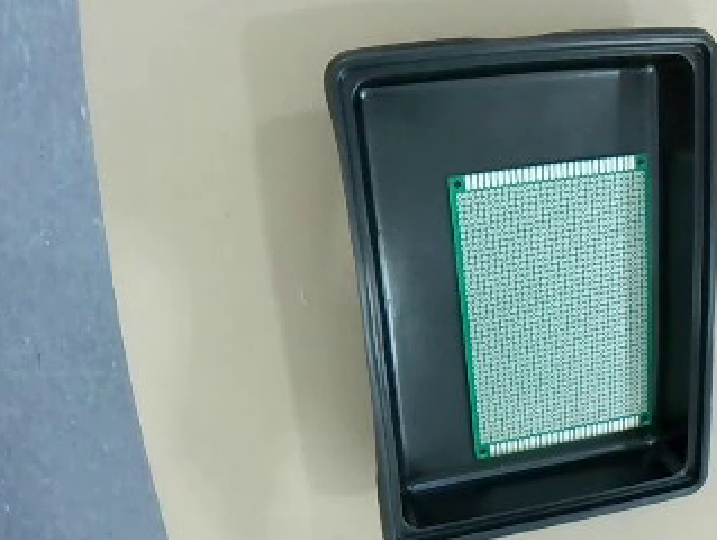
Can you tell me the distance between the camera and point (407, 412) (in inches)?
12.60

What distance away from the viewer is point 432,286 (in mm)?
307

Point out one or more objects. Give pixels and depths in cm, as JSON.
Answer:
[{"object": "loaded tray", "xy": [419, 291], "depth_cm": 30.7}]

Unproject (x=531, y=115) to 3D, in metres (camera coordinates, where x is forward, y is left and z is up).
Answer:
(0.291, -0.063, 0.058)

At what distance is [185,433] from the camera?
1.042 ft

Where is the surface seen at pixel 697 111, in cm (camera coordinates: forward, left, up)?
(27.1, -12.1, 5.9)

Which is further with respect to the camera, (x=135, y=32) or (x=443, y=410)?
(x=443, y=410)

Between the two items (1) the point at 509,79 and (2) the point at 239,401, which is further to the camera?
(2) the point at 239,401

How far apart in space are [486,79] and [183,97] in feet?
0.356

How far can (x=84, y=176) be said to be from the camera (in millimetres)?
1129

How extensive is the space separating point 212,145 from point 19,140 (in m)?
0.943

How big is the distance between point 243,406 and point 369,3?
16.1 centimetres

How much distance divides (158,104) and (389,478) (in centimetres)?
16.1

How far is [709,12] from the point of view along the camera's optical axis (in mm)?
289

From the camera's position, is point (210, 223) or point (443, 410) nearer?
point (210, 223)

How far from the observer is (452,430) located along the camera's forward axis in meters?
0.325

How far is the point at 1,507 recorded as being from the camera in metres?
1.269

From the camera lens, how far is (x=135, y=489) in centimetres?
128.0
